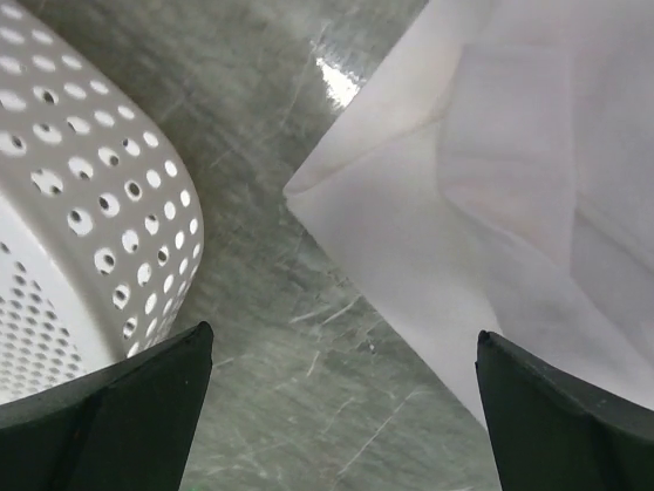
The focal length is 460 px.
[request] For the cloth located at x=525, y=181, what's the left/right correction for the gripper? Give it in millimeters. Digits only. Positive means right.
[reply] 58
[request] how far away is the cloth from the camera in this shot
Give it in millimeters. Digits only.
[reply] 147
